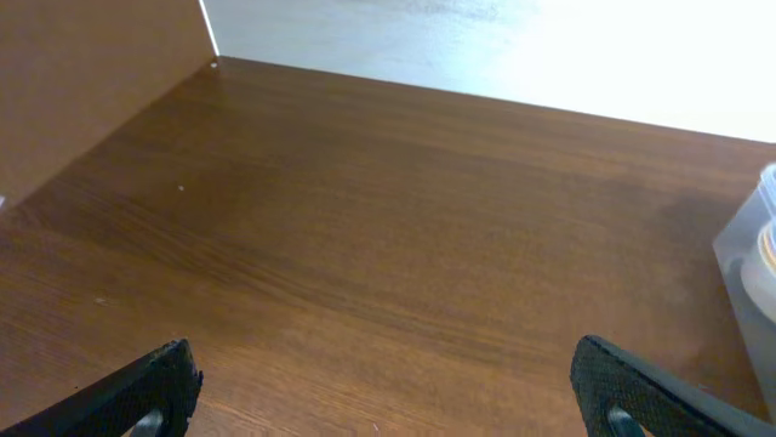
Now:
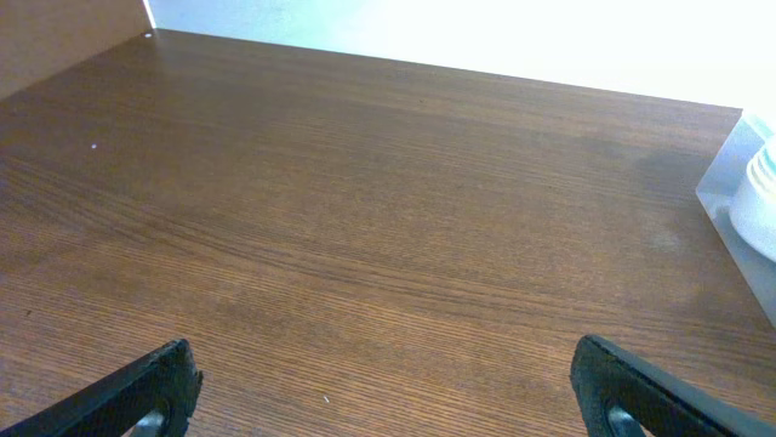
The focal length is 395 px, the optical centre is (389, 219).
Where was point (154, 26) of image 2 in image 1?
[218, 53]
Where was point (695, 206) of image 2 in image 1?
[709, 260]
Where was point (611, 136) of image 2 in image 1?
[639, 179]
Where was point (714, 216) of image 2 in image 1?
[726, 271]
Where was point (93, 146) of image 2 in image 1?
[181, 188]
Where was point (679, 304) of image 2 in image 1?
[677, 359]
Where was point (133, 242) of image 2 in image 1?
[221, 282]
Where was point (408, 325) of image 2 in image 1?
[440, 368]
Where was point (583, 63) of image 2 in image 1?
[619, 98]
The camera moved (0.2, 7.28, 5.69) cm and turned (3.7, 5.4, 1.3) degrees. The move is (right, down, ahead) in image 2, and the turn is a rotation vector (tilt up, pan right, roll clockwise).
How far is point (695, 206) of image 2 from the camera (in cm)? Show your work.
Match in image 1: (709, 260)
Lens distortion: small
Without the rotation = (709, 260) rotated by (-3.7, -5.4, -1.3) degrees = (655, 276)
Parallax in y = 276 − 206 = 70 px
Pixels from centre = 276 − 219 = 57 px
Depth = (focal length × move down − pixels from centre × move ahead) ÷ parallax = (395 × 7.28 − 57 × 5.69) ÷ 70 = (2875.6 − 324.33) ÷ 70 = 2551.27 ÷ 70 = 36.4 cm
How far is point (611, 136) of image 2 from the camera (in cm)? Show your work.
Match in image 1: (639, 179)
Lens distortion: small
Without the rotation = (639, 179) rotated by (-3.7, -5.4, -1.3) degrees = (588, 201)
Parallax in y = 201 − 136 = 65 px
Pixels from centre = 201 − 219 = -18 px
Depth = (focal length × move down − pixels from centre × move ahead) ÷ parallax = (395 × 7.28 − (-18) × 5.69) ÷ 65 = (2875.6 − (-102.42)) ÷ 65 = 2978.02 ÷ 65 = 45.8 cm
